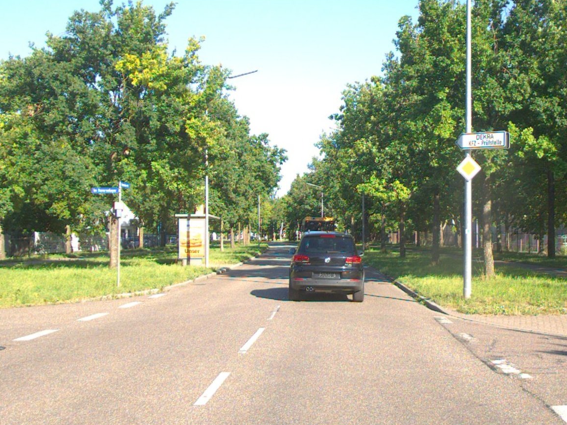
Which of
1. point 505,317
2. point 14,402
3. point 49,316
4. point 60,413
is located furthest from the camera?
point 49,316

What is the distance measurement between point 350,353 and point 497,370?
2.16m

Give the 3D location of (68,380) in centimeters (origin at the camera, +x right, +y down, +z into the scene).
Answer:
(-234, 176, 888)

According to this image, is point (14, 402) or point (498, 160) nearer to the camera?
point (14, 402)

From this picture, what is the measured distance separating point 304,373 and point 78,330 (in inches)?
245

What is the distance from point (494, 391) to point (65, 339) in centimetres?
728

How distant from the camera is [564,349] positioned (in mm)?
10749

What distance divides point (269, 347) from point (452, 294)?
8.31 m

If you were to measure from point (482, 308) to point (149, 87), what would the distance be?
609 inches

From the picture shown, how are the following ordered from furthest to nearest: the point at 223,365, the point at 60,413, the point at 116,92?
the point at 116,92 > the point at 223,365 > the point at 60,413

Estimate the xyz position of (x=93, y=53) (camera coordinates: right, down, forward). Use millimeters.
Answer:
(-6452, -5190, 27993)

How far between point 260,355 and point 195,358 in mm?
809

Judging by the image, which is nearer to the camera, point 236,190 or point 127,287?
point 127,287

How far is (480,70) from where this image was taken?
21.5m

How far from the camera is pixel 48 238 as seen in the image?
6414cm

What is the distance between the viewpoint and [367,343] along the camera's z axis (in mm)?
11538

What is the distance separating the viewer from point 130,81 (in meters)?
29.7

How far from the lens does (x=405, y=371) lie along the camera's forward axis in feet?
29.5

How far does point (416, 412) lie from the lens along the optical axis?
272 inches

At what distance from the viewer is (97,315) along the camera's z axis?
16.7 meters

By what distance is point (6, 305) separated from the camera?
63.9 ft

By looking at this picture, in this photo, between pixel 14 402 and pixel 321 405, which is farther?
pixel 14 402

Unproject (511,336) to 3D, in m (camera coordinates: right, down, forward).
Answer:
(3.67, 1.91, 12.40)
